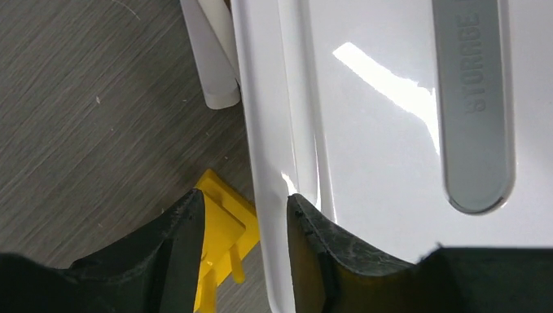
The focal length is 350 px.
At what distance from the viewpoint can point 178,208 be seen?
11.9 cm

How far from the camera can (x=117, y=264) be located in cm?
7.0

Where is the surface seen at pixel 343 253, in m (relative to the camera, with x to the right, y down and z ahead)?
(0.015, 0.022, 0.083)

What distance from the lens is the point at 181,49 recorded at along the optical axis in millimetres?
304

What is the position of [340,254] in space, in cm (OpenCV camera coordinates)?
(1.4, 2.2, 8.2)

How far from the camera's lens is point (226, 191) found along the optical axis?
310 millimetres

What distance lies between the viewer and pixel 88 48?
291mm

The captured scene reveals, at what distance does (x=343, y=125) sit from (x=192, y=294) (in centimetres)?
9.5

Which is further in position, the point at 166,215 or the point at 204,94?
the point at 204,94

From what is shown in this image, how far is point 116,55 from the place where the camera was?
0.30m

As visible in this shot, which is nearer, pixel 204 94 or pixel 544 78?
pixel 544 78

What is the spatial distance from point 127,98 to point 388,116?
23.0cm

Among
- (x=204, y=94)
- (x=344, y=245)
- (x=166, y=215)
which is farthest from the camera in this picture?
(x=204, y=94)

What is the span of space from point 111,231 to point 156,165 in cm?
7.3

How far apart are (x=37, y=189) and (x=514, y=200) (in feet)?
1.14

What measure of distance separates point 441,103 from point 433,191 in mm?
41

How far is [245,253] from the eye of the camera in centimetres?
31.8

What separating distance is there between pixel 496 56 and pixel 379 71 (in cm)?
5.7

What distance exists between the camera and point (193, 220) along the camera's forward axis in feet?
0.38

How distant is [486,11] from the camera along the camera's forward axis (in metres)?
0.17

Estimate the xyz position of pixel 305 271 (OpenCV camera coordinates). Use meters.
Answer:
(0.008, 0.032, 0.098)

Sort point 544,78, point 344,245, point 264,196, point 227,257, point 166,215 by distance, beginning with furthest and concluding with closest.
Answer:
point 227,257
point 544,78
point 264,196
point 166,215
point 344,245
